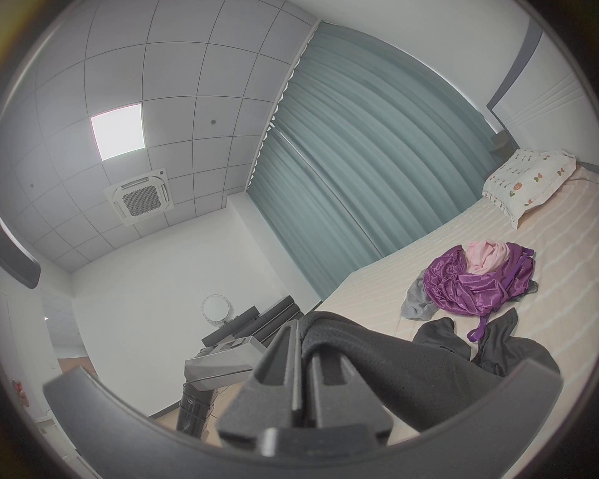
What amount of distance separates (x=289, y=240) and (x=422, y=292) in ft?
8.769

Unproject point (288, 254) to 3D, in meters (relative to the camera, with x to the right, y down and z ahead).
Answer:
(-0.205, 0.298, 3.227)

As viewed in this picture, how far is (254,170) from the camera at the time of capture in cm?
300.9

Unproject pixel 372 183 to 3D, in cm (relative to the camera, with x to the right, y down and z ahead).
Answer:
(79.1, -60.6, 159.2)

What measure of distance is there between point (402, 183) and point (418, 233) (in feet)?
1.764

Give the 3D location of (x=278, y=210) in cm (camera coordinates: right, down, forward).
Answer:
(-38.4, -52.9, 293.9)

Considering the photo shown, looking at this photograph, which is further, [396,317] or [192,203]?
[192,203]

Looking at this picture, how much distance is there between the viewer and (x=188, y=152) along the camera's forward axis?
71.28 inches

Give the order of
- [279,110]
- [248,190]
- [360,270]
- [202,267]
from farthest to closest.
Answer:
[248,190]
[202,267]
[279,110]
[360,270]

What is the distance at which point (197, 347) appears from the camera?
2.094 m

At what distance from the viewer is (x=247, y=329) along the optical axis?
2.282m

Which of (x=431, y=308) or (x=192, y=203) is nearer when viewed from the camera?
(x=431, y=308)

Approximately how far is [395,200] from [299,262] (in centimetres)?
206.2

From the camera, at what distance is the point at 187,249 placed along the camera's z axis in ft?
9.051

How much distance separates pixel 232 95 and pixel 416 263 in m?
2.544

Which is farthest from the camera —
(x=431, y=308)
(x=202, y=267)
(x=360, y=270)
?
(x=202, y=267)

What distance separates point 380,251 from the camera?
1.832m

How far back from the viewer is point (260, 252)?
303.2 centimetres

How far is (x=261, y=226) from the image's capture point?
3.245m

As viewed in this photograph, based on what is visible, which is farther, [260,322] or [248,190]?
[248,190]

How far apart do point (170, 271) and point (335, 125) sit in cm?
344.6

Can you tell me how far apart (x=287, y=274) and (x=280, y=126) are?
99.95 inches

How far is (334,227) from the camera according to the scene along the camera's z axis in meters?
2.198
